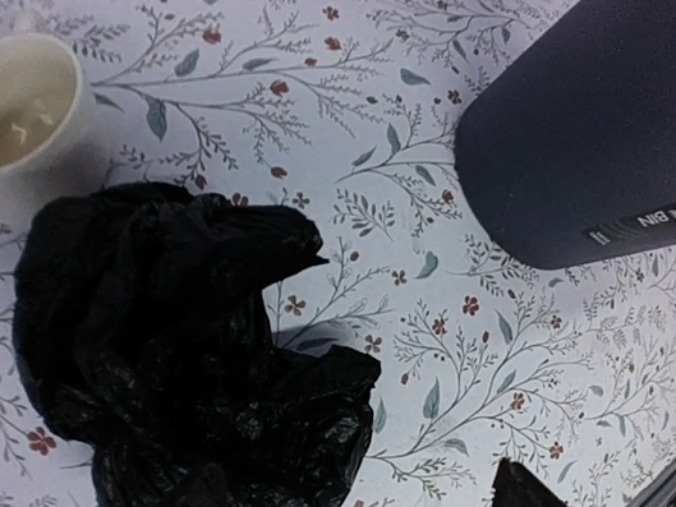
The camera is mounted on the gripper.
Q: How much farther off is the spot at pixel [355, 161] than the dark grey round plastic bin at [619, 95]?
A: 5.2 inches
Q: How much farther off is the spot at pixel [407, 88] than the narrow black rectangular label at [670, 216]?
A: 6.2 inches
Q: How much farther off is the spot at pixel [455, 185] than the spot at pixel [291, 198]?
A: 2.2 inches
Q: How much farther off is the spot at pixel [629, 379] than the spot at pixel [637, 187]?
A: 7.0 inches
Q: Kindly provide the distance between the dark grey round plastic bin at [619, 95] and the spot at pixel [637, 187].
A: 2.3 inches
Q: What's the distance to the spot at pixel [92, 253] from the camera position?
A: 6.4 inches
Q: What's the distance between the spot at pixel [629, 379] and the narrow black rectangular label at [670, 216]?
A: 10.7 inches
